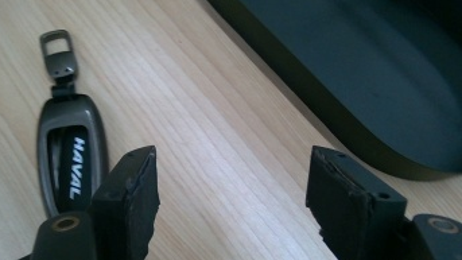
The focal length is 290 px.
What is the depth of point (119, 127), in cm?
20.0
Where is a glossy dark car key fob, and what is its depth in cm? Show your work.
Position in the image: (70, 148)
Edges: (39, 123), (101, 123)
Apparent span = 101 - 39 = 62 px
True span: about 3.7 cm
Distance = focal length * true span / apparent span = 290 * 3.7 / 62 = 17.3 cm
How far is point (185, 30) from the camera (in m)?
0.228
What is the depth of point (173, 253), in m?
0.179
